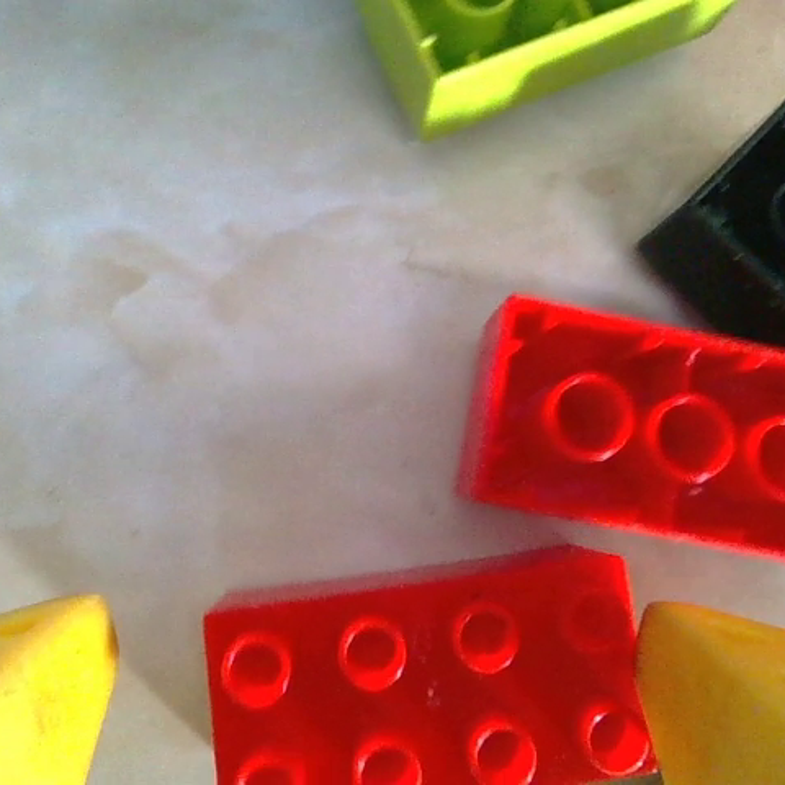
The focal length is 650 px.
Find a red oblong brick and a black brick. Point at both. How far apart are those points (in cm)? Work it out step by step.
Red oblong brick: at (422, 671), depth ≈ 9.1 cm
Black brick: at (780, 221), depth ≈ 10.3 cm
Difference in the image plane ≈ 9.0 cm
Depth difference = 10.3 - 9.1 = 1.2 cm
Total distance = sqrt(difference in the image plane^2 + depth difference^2) = sqrt(9.0^2 + 1.2^2) = 9.1 cm
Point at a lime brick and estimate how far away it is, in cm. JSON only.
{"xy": [529, 51], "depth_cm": 10.5}
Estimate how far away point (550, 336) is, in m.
0.099
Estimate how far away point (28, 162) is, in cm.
12.0
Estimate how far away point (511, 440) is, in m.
0.096
